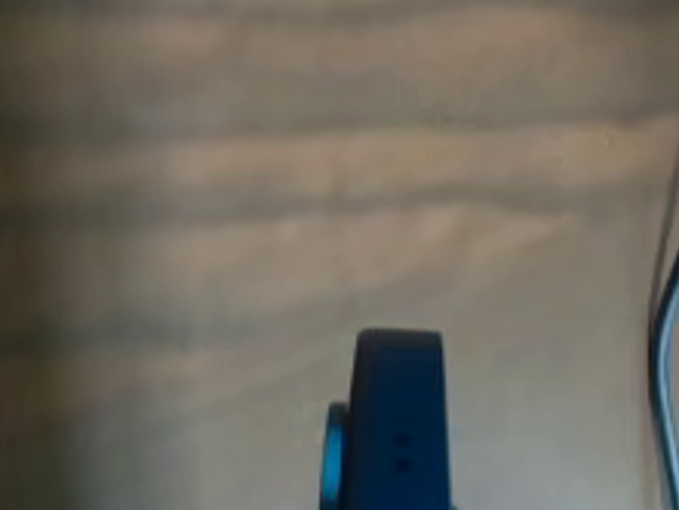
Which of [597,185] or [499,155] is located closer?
[499,155]

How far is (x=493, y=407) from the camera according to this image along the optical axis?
0.223 metres

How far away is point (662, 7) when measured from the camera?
9.54 inches

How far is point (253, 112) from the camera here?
162mm

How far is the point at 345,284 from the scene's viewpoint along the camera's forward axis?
0.604 feet

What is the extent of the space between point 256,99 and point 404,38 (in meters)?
0.036

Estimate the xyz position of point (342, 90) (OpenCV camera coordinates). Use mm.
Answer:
(1, -29, 175)

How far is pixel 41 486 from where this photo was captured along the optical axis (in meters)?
0.149

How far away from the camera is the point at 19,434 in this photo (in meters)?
0.145

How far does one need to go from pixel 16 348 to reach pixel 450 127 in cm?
9.4

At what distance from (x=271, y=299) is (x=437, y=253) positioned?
0.139 feet

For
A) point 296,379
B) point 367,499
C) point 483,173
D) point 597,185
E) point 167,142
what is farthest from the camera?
point 597,185

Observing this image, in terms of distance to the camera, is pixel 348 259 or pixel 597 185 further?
pixel 597 185

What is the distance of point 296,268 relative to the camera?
17.5 cm

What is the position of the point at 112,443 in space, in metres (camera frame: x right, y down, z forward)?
(-0.035, 0.029, 0.156)

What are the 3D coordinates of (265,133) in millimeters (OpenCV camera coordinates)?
(-12, -20, 165)

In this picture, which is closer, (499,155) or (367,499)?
(367,499)

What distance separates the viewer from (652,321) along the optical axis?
0.872 feet

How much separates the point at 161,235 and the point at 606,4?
0.126 meters

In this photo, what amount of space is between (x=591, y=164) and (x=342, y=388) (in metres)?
0.087

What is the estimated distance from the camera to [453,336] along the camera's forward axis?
208 mm

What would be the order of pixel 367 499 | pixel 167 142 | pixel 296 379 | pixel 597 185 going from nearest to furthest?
pixel 367 499 < pixel 167 142 < pixel 296 379 < pixel 597 185
